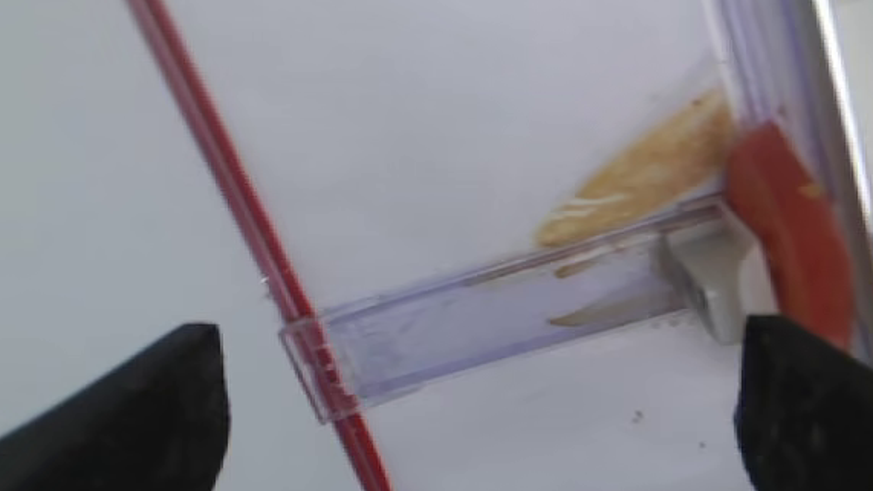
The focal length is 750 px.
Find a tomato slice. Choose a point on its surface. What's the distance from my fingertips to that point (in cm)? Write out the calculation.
Where the fingertips would meet: at (485, 371), depth ≈ 12.1 cm
Tomato slice: at (771, 190), depth ≈ 19.6 cm
Forward = object depth − fingertip depth = 19.6 − 12.1 = 7.5 cm
Right of the fingertips ≈ 7.5 cm
Down from the fingertips ≈ -3.0 cm
Straight-line distance = √(forward² + right² + down²) = √(7.5² + 7.5² + (-3.0)²) = 11.0 cm
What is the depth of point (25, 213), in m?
0.253
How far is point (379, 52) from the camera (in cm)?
23.2
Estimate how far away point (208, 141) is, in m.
0.243
